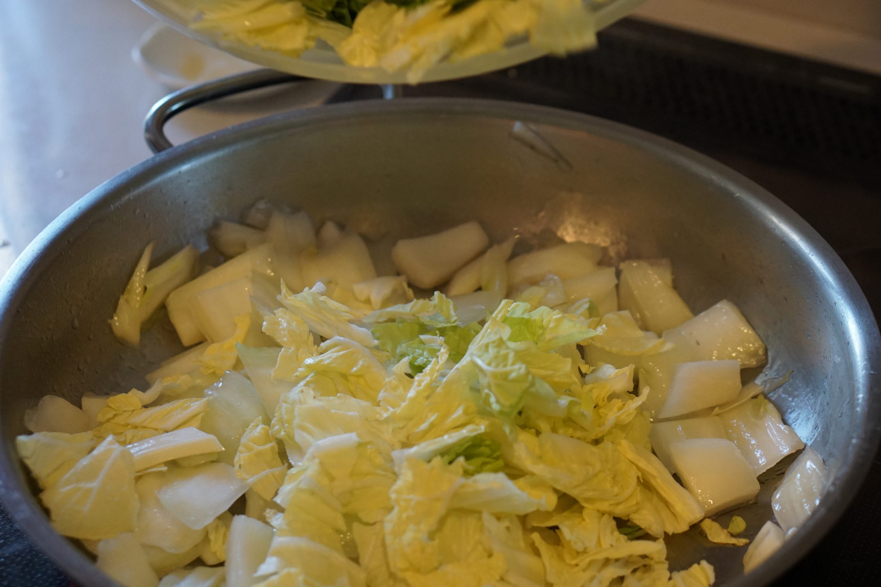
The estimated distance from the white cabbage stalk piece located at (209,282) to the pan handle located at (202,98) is 8.3cm.
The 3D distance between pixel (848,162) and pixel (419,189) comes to 21.9cm.
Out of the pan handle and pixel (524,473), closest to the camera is pixel (524,473).
